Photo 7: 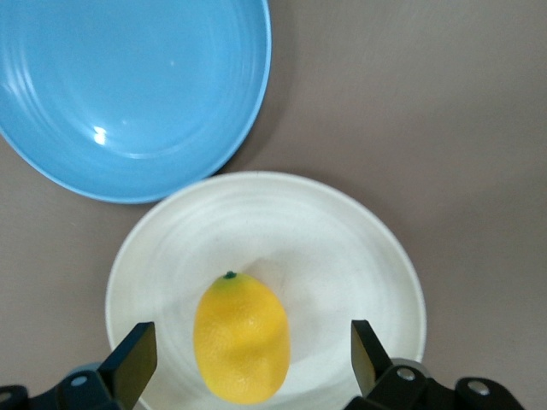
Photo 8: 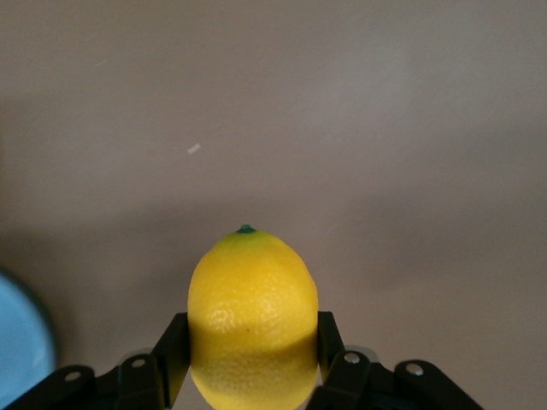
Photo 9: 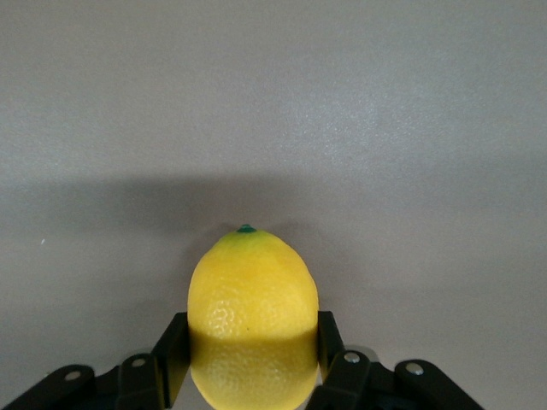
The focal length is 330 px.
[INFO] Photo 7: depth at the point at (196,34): 8.5 in.
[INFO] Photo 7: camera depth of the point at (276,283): 9.4 in.
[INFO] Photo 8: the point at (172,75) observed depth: 11.4 in.
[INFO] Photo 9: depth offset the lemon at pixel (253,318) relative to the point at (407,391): 1.3 in.
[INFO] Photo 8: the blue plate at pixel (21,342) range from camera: 11.2 in.
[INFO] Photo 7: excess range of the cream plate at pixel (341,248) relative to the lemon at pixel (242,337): 1.2 in.
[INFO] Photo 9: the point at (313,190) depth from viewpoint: 7.1 in.
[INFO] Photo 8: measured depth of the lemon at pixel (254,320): 5.2 in.
